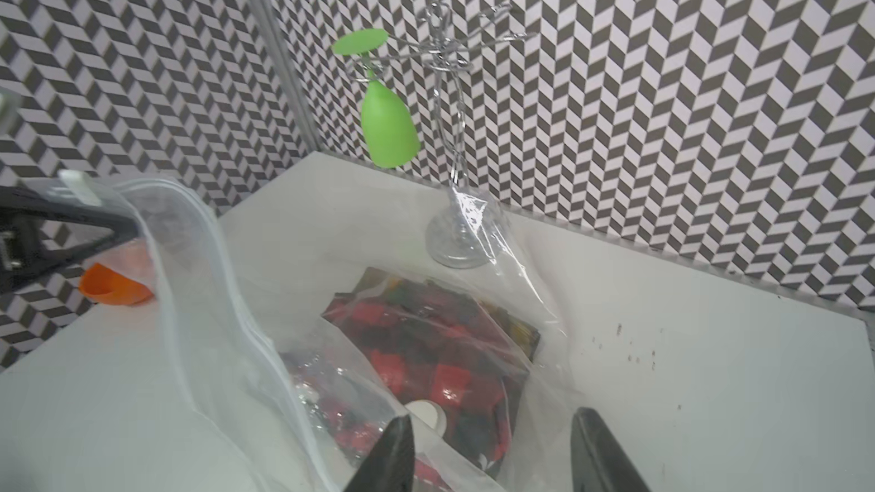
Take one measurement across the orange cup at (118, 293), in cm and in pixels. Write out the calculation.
True size ~ 10.6 cm
Opposite edges: (82, 275), (139, 303)
Size in pixels = sqrt((139 - 82)**2 + (303 - 275)**2) = 64 px
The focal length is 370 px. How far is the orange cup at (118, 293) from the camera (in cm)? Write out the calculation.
Depth = focal length * true size / size in pixels = 370 * 10.6 / 64 = 61.3 cm
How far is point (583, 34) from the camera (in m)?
0.494
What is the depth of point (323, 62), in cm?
80.0
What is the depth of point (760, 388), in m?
0.474
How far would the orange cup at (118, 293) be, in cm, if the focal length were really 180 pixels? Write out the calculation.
Depth = focal length * true size / size in pixels = 180 * 10.6 / 64 = 29.8 cm
